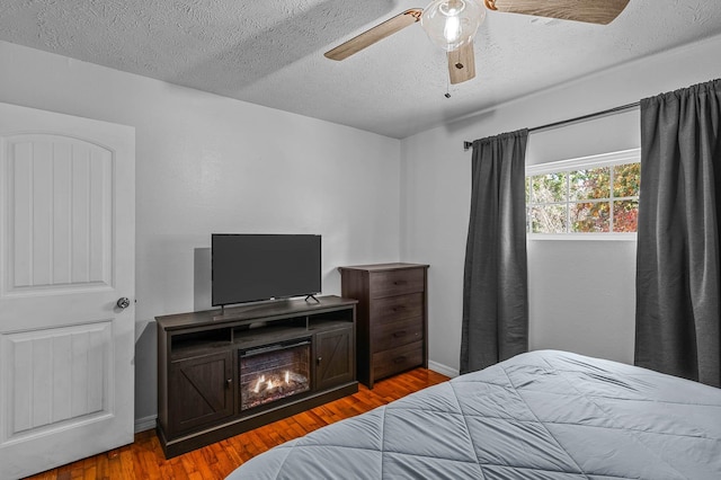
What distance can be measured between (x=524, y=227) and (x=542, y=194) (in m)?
0.37

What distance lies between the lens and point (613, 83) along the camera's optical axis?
8.30 ft

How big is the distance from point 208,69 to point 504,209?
250 centimetres

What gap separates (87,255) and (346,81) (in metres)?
2.11

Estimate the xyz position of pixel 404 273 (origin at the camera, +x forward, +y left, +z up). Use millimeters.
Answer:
(3664, -453, -338)

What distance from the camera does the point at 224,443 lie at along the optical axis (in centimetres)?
245

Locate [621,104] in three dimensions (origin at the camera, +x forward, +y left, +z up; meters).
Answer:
(2.50, -1.81, 0.94)

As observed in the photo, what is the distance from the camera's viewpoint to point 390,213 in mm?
4148

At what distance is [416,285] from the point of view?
12.4 feet

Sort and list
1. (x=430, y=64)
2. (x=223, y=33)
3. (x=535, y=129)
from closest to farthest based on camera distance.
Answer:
(x=223, y=33), (x=430, y=64), (x=535, y=129)

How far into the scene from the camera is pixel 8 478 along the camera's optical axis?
6.63 ft

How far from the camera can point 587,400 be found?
141cm

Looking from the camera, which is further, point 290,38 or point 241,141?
point 241,141

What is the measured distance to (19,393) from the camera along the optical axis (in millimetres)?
2061

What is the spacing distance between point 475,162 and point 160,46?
259cm

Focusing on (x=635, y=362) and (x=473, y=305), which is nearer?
(x=635, y=362)

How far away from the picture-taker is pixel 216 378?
97.3 inches

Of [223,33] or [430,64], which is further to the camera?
[430,64]

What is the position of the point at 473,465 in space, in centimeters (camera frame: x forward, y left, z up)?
(104, -33, -65)

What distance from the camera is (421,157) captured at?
13.0 feet

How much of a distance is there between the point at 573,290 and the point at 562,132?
1.23 metres

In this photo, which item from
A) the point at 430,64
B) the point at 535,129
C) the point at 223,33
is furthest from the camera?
the point at 535,129

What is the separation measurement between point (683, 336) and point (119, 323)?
11.6ft
